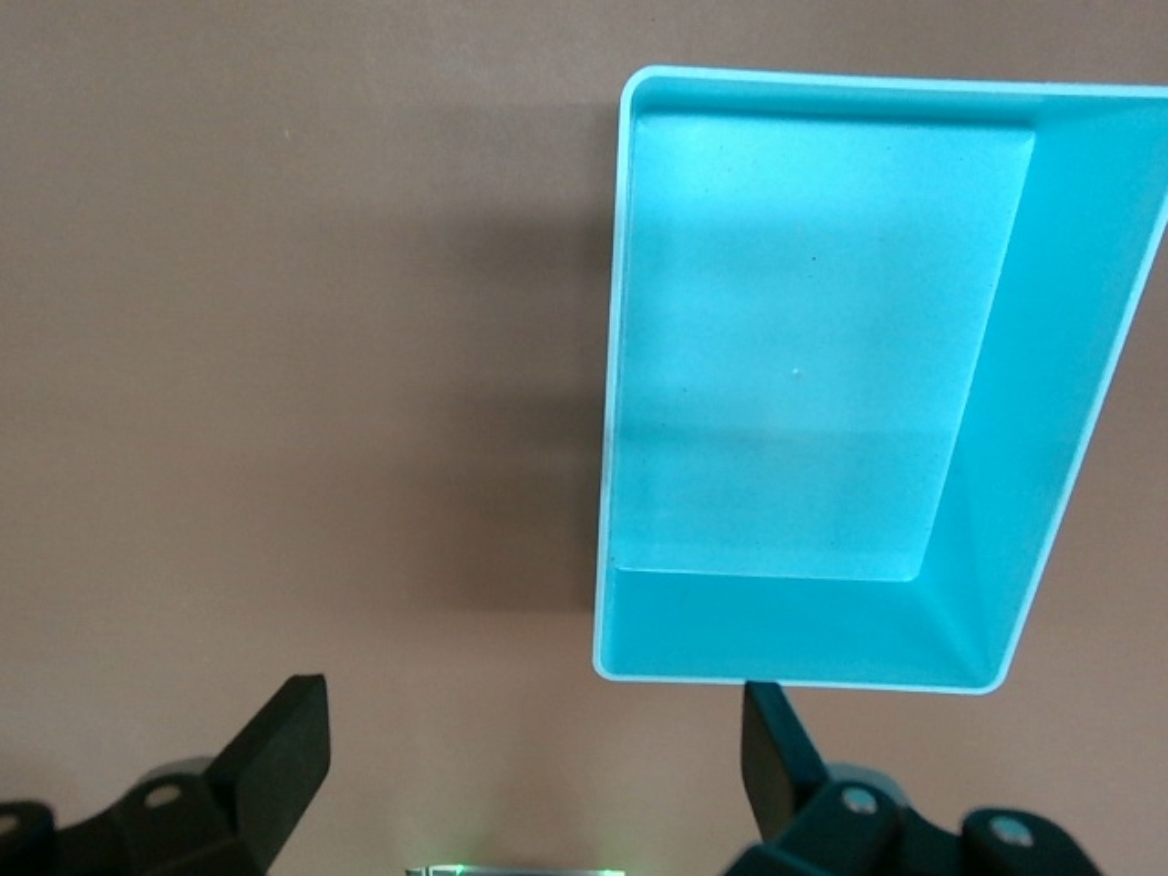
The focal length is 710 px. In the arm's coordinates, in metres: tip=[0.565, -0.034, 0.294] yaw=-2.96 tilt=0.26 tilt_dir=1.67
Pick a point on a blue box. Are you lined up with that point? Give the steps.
Blue box: pixel (878, 278)
Spot straight below the gripper: (576, 361)
Error right in the picture ≈ 0.179 m
Error up in the picture ≈ 0.051 m
Picture right, in the arm's axes = (cos(yaw), sin(yaw)) = (cos(-2.96), sin(-2.96)) = (-0.984, -0.181)
Picture up, in the arm's axes = (-sin(yaw), cos(yaw)) = (0.181, -0.984)
Move = error right · picture right + error up · picture up = 0.179 · (-0.984, -0.181) + 0.051 · (0.181, -0.984) = (-0.167, -0.083) m
Goal = tip + move = (0.565, -0.034) + (-0.167, -0.083) = (0.398, -0.117) m
Length of the move = √((-0.167)² + (-0.083)²) = 0.186 m
Lined up (within 0.02 m)? 0.186 ≥ 0.02, so no
